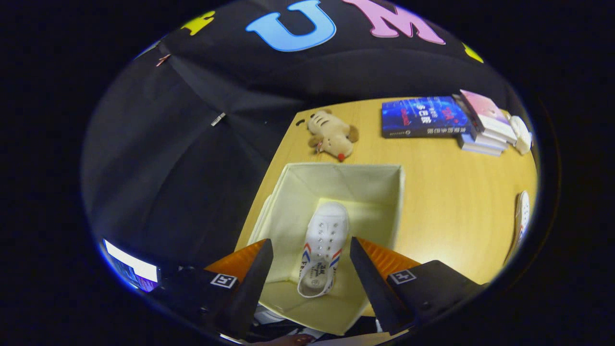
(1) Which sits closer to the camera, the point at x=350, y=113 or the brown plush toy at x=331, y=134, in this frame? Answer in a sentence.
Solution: I'd say the brown plush toy at x=331, y=134.
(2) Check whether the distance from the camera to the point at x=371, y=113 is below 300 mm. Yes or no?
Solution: no
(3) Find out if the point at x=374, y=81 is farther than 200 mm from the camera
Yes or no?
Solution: yes
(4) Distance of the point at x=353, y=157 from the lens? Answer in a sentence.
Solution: That's 437 mm.
